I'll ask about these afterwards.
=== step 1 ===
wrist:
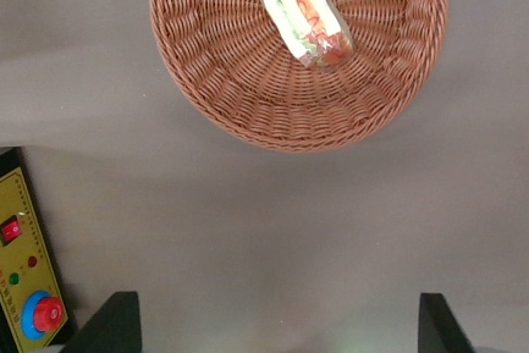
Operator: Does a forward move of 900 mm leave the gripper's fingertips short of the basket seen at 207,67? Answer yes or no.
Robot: No.
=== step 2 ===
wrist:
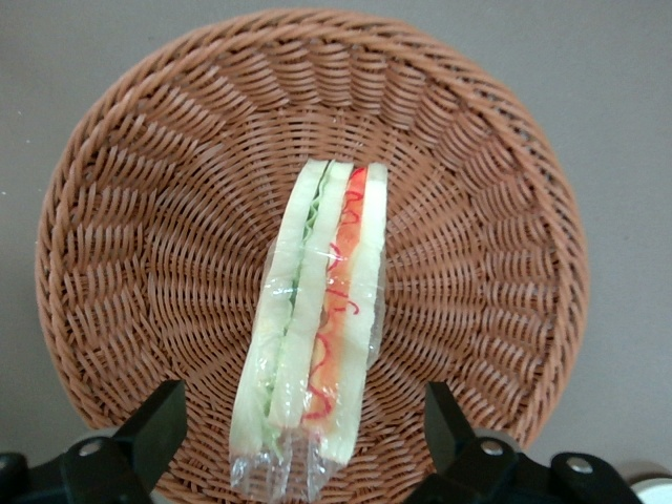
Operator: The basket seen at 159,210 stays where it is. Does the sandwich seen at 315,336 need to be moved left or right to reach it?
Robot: Left.
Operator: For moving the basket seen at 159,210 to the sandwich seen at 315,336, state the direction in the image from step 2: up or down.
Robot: Down.
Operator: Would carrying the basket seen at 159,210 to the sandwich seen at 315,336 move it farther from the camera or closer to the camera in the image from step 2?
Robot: Closer.
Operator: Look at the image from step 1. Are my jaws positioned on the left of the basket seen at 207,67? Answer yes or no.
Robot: No.
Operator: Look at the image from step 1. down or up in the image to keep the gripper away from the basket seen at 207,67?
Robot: Down.
